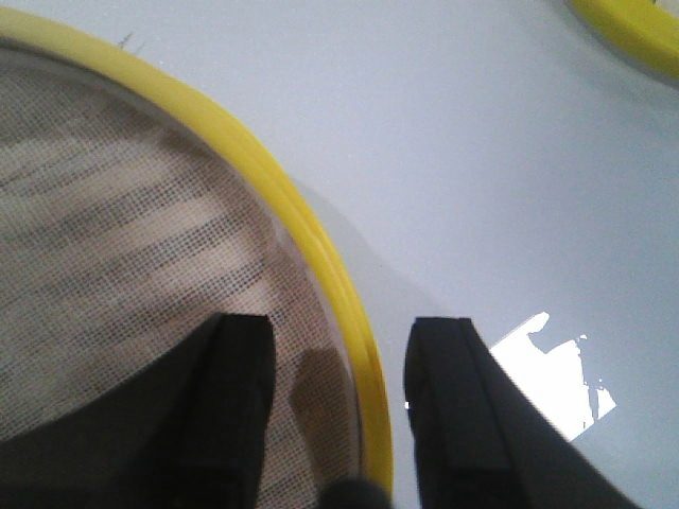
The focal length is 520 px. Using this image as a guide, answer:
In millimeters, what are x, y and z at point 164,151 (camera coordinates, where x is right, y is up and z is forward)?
(-71, 32, 210)

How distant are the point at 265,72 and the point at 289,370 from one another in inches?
5.49

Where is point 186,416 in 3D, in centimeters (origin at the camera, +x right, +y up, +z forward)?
(-2.4, -2.9, 8.2)

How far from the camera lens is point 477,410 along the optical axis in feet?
0.277

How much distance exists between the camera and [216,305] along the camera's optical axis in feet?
0.677

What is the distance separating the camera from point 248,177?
0.184 metres

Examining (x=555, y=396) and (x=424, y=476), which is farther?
(x=555, y=396)

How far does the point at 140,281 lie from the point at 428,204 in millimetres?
130

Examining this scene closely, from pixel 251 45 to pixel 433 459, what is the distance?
0.717 ft

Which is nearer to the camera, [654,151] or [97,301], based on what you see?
[97,301]

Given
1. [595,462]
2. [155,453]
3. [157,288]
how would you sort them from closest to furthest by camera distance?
[155,453]
[157,288]
[595,462]

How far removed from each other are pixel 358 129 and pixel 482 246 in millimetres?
80

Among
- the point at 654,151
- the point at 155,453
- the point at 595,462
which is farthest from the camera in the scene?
the point at 654,151

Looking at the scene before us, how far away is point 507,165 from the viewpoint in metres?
0.248

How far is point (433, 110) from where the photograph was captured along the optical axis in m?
0.251

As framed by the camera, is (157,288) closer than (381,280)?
Yes

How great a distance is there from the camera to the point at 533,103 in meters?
0.253

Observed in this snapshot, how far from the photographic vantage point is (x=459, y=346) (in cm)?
10.4

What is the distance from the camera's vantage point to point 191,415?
0.083 meters

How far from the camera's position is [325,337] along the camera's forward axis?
8.20 inches

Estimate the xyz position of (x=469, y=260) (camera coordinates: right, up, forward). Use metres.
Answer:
(0.060, -0.014, 0.241)
